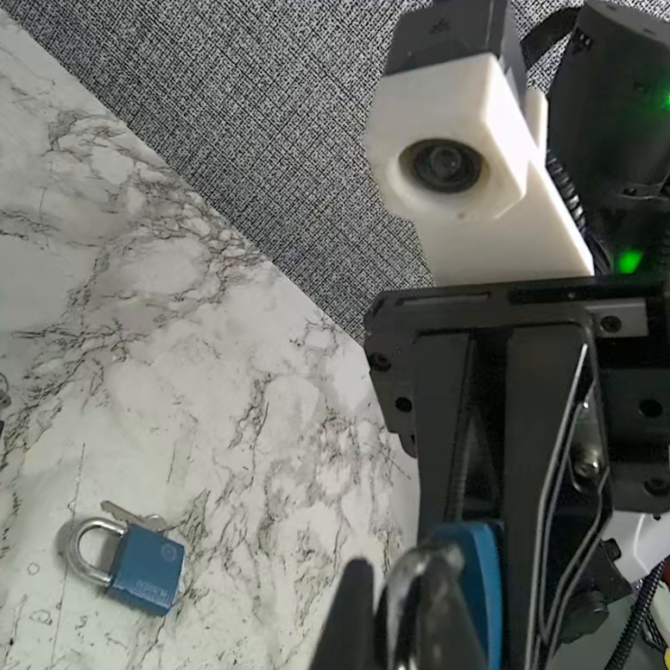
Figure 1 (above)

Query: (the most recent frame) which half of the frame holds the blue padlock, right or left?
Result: left
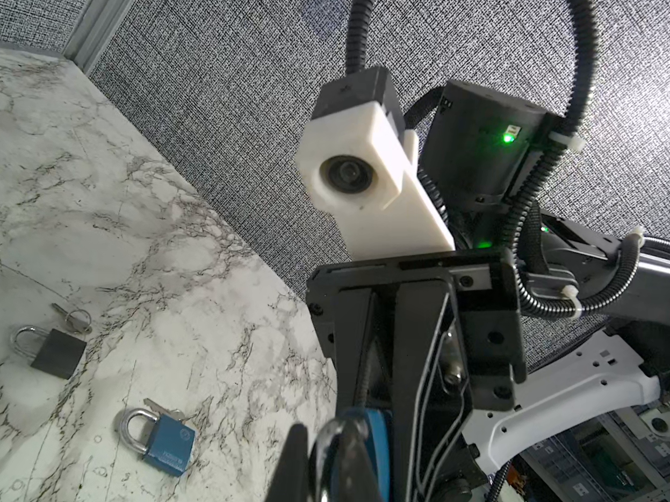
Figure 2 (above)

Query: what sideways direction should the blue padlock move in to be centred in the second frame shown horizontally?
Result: right
